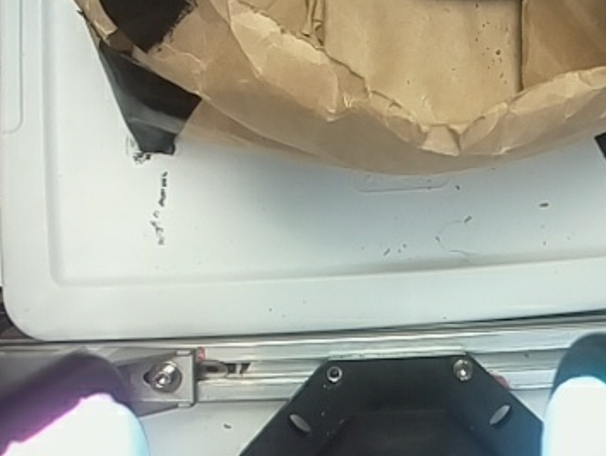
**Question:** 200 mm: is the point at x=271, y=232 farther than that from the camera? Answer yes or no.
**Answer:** Yes

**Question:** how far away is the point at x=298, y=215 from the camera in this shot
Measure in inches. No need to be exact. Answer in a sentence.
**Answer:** From where the picture was taken, the point at x=298, y=215 is about 11 in away.

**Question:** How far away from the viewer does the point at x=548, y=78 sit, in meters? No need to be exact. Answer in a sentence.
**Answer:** From the lens, the point at x=548, y=78 is about 0.27 m away.

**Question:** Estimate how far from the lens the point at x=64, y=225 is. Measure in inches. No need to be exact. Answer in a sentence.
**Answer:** From where the picture was taken, the point at x=64, y=225 is about 11 in away.

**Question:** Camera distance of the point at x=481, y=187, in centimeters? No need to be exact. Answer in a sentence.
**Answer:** The depth of the point at x=481, y=187 is 28 cm.

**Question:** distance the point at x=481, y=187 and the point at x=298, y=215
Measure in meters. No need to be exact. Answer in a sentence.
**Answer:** The estimated distance from the point at x=298, y=215 to the point at x=481, y=187 is 0.09 m.

